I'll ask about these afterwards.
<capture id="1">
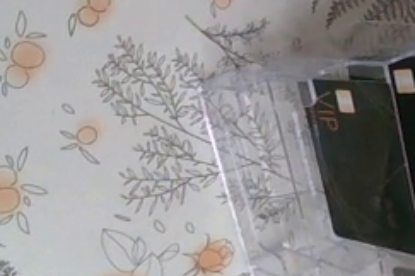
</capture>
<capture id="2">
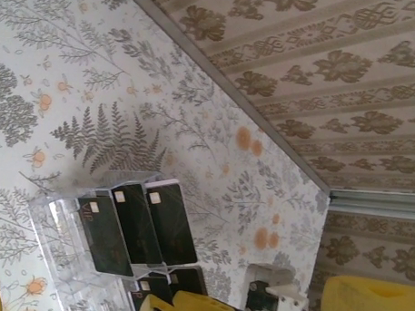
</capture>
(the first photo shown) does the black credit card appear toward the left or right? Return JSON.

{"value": "right"}

